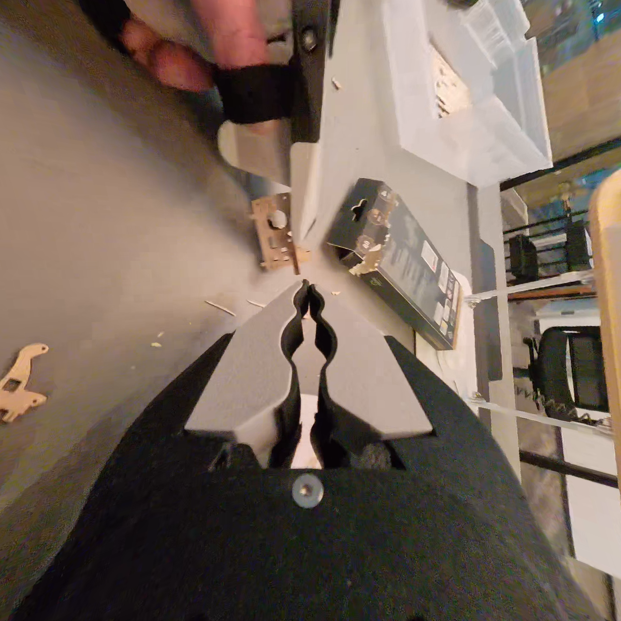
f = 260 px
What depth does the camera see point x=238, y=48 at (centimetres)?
12 centimetres
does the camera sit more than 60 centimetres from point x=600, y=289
No
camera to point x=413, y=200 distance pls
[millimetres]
340 millimetres
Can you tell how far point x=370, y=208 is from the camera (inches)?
10 inches
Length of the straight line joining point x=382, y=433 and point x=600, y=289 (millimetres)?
290 millimetres
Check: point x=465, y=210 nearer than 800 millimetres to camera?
Yes
